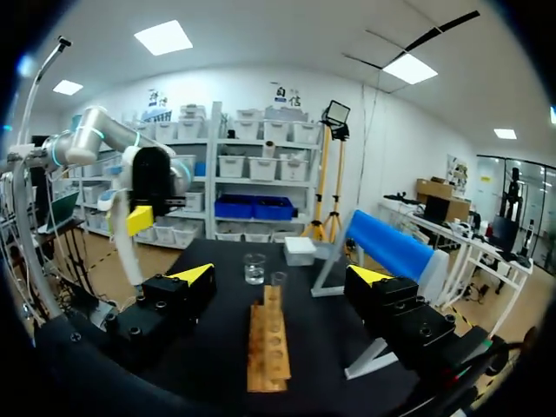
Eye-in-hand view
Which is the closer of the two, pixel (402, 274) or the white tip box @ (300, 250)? pixel (402, 274)
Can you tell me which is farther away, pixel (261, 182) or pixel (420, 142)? pixel (420, 142)
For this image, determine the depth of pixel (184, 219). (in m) 2.19 meters
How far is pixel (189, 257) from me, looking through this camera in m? 0.62 meters
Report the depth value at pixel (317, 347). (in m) 0.30 meters
